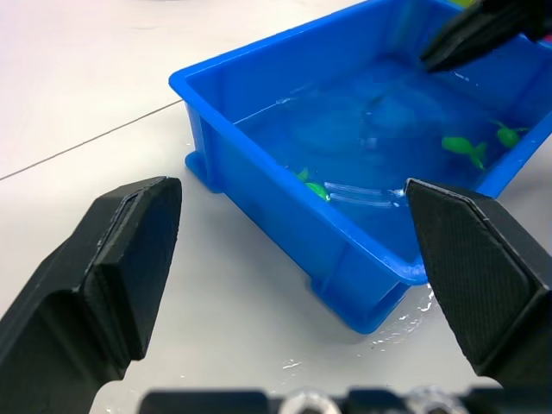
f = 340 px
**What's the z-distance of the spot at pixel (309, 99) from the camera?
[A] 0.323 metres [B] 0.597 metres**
[A] 0.323 metres

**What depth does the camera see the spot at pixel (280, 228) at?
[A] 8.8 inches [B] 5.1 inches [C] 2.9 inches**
[A] 8.8 inches

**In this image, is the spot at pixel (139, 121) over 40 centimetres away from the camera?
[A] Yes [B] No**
[B] No

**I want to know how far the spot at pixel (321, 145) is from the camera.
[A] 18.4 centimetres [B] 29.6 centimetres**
[B] 29.6 centimetres

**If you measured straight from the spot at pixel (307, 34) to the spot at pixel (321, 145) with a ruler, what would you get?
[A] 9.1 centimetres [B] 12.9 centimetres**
[A] 9.1 centimetres

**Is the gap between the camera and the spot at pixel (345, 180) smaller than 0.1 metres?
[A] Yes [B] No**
[B] No

